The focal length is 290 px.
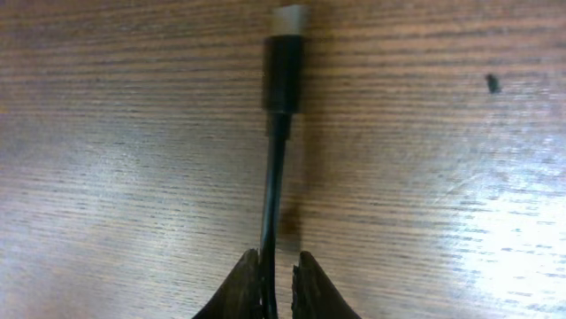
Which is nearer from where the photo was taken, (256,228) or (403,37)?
(403,37)

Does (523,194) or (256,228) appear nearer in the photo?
(523,194)

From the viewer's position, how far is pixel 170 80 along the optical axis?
9.0 centimetres

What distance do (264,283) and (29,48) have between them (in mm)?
113

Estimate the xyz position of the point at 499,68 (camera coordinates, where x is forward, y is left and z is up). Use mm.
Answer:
(69, -53, 22)

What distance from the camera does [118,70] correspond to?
3.64 inches

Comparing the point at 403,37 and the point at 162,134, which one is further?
the point at 162,134

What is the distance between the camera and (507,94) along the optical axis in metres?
0.071

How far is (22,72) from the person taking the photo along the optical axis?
101mm

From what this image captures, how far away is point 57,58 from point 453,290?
15.4 cm

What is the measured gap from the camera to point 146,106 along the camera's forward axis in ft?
0.312

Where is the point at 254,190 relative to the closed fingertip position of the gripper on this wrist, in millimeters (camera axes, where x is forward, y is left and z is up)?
(3, 9, 24)

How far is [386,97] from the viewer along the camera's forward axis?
7.7 centimetres

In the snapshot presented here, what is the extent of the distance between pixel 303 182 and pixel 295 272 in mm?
35

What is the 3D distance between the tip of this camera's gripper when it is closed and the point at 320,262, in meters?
0.017

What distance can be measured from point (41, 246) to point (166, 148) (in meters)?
0.097

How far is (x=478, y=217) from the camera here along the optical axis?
0.083 metres

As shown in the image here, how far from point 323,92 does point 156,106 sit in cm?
5.4

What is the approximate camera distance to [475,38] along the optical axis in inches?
2.67

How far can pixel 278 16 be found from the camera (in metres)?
0.076

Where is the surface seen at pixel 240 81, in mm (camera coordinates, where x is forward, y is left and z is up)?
(85, 12, 23)

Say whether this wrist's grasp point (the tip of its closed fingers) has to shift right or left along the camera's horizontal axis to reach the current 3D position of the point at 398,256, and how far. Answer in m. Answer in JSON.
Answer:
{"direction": "right", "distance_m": 0.039}

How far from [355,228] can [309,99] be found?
45 mm

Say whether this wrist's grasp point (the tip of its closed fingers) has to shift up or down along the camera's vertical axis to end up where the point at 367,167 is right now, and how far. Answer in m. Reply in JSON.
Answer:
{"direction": "up", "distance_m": 0.032}

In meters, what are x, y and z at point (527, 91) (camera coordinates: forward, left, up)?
(0.069, -0.060, 0.016)
